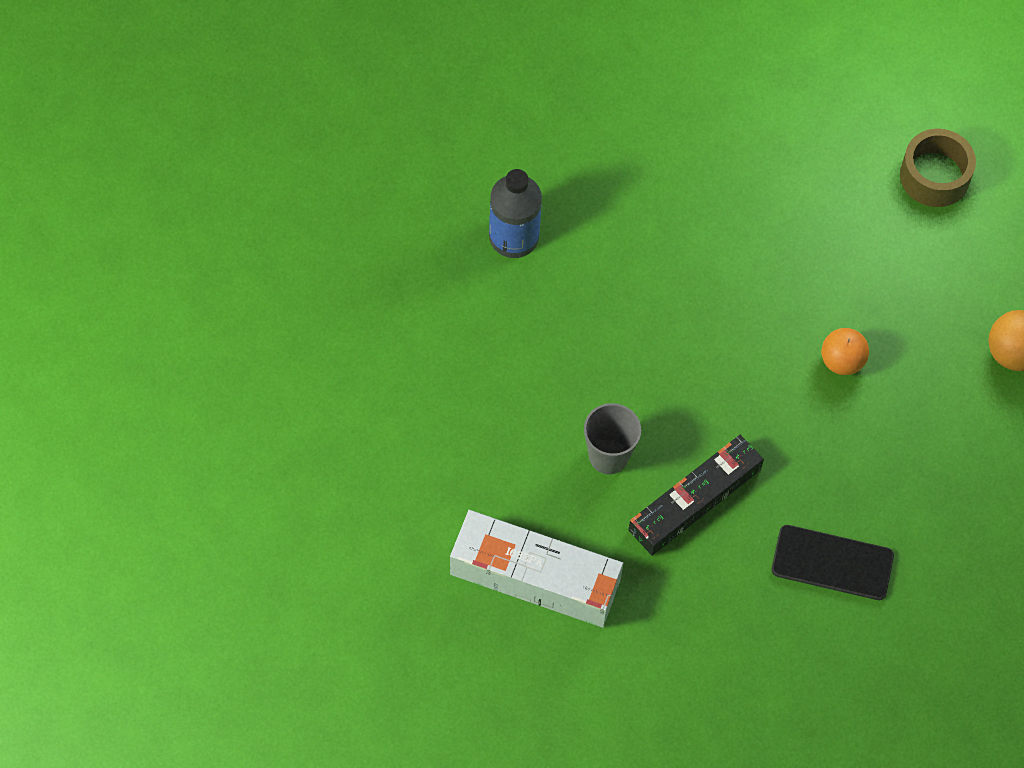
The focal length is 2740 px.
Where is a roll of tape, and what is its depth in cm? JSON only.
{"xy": [943, 146], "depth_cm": 382.0}
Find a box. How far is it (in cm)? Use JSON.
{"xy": [535, 568], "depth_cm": 348.9}
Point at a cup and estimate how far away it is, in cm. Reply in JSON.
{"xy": [611, 437], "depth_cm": 363.1}
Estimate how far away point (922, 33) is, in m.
3.922
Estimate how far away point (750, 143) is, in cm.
383.8
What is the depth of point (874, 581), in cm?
355.4
